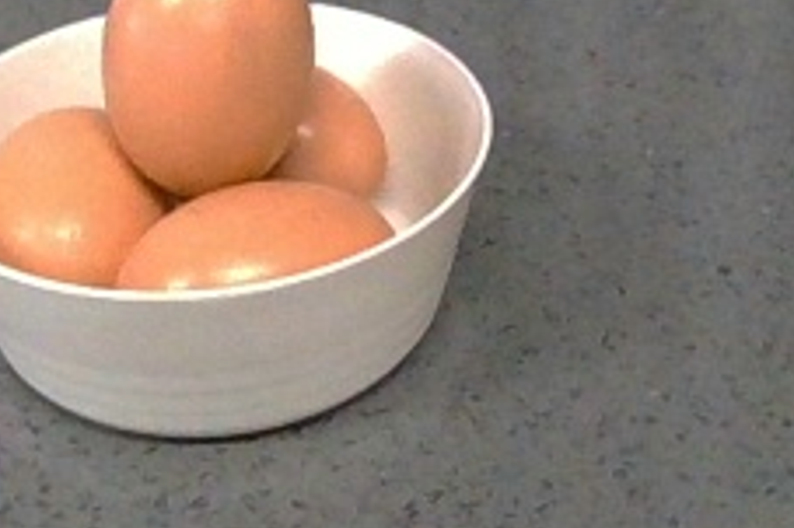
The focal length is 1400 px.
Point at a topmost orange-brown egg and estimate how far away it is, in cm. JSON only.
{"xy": [208, 33], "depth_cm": 26.3}
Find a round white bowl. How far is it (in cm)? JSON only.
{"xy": [246, 358], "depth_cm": 25.0}
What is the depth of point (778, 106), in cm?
38.4
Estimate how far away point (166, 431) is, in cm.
26.5
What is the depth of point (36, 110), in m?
0.311
